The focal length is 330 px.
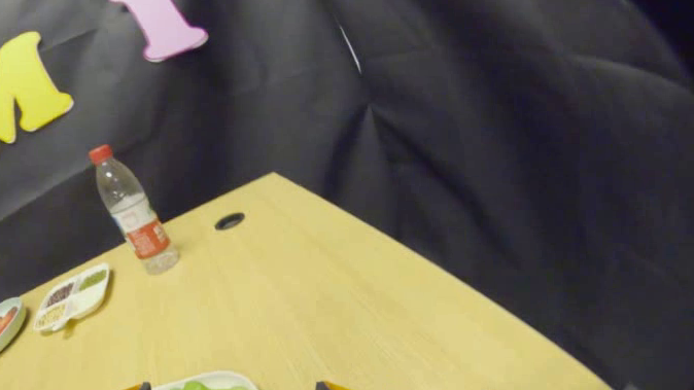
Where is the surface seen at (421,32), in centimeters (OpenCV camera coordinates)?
(19.2, -39.8, 61.8)

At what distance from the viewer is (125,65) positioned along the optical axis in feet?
2.03

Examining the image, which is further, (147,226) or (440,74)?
(440,74)

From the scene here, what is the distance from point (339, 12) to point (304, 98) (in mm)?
310

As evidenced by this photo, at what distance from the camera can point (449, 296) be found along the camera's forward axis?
10.76 inches

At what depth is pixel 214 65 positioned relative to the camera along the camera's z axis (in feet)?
2.43

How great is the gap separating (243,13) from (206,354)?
886 millimetres

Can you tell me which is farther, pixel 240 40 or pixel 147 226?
pixel 240 40

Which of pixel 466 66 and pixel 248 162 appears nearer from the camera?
pixel 466 66

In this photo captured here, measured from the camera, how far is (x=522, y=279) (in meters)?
0.64

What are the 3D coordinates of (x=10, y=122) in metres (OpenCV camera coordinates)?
(-0.772, -0.258, 0.474)

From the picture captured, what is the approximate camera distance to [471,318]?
0.24 metres

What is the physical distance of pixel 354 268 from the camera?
1.144ft

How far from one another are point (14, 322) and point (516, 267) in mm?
1010

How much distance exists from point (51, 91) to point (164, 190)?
0.43 metres

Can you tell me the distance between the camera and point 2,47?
0.40 metres

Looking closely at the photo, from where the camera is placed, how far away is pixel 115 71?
2.002 ft

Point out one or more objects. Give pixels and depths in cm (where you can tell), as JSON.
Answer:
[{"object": "water bottle", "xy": [134, 214]}, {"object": "divided white dish", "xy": [74, 295], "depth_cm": 38.5}, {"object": "wooden table", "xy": [357, 317], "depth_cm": 27.8}]
